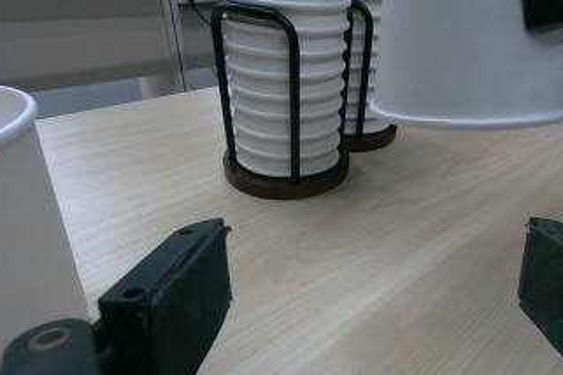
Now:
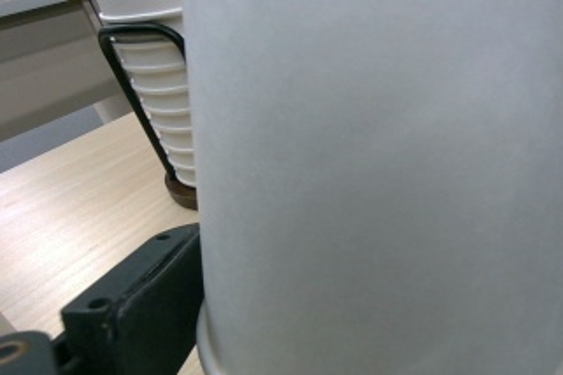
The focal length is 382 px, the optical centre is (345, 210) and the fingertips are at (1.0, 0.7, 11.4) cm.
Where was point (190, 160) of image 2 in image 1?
[260, 144]
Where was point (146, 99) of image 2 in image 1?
[234, 77]
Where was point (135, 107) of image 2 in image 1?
[220, 83]
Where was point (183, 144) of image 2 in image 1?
[257, 128]
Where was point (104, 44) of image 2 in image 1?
[215, 18]
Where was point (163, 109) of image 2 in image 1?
[249, 90]
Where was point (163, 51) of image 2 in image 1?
[271, 38]
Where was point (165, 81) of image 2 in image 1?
[261, 65]
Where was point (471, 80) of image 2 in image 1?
out of view
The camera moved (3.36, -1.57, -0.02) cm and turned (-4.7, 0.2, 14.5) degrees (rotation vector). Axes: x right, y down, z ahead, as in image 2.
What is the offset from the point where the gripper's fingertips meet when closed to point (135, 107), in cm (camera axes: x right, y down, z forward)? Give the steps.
Match in image 1: (220, 83)
Lens distortion: small
With the camera's turn undone = (220, 83) rotated by (4.7, -0.2, -14.5) degrees = (182, 84)
Shift in x = 182 - 135 = 47 px
Pixels from centre = 182 - 345 = -163 px
Depth = (focal length * move right - pixels from centre * move ahead) / shift = (382 * 3.36 - (-163) * (-0.02)) / 47 = (1283.52 - 3.26) / 47 = 1280.26 / 47 = 27.2 cm
Right of the camera: about -15.1 cm
Down from the camera: about -7.4 cm
Offset = (right, down, depth) - fingertips = (-15.1, -7.4, 27.2) - (1.0, 0.7, 11.4) = (-16.1, -8.1, 15.8) cm
If I closed now, would that point be between the fingertips? no
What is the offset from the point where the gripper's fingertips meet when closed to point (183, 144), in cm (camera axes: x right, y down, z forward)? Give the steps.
Match in image 1: (257, 128)
Lens distortion: small
With the camera's turn undone = (257, 128) rotated by (4.7, -0.2, -14.5) degrees = (232, 120)
Shift in x = 232 - 183 = 49 px
Pixels from centre = 232 - 345 = -113 px
Depth = (focal length * move right - pixels from centre * move ahead) / shift = (382 * 3.36 - (-113) * (-0.02)) / 49 = (1283.52 - 2.26) / 49 = 1281.26 / 49 = 26.1 cm
Right of the camera = (x - centre x) * depth / focal length = (183 - 345) * 26.1 / 382 = -11.1 cm
Down from the camera = (y - centre y) * depth / focal length = (144 - 210) * 26.1 / 382 = -4.5 cm
Offset = (right, down, depth) - fingertips = (-11.1, -4.5, 26.1) - (1.0, 0.7, 11.4) = (-12.1, -5.2, 14.7) cm
If I closed now, would that point be between the fingertips? no
